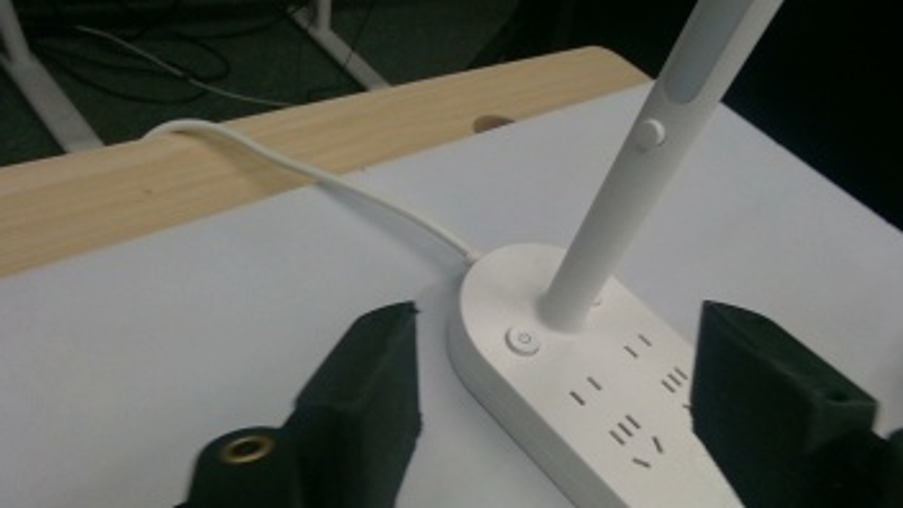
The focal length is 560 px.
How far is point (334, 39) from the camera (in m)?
1.740
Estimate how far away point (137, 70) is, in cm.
141.9
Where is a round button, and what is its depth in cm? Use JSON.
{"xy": [519, 339], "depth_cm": 25.9}
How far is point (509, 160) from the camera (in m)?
0.405
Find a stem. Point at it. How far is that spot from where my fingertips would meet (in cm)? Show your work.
Where the fingertips would meet: at (555, 345), depth ≈ 11.4 cm
Stem: at (619, 203), depth ≈ 21.5 cm
Forward = object depth - fingertip depth = 21.5 - 11.4 = 10.1 cm
Right of the fingertips ≈ 3.3 cm
Down from the fingertips ≈ -4.8 cm
Distance = √(forward² + right² + down²) = √(10.1² + 3.3² + (-4.8)²) = 11.7 cm
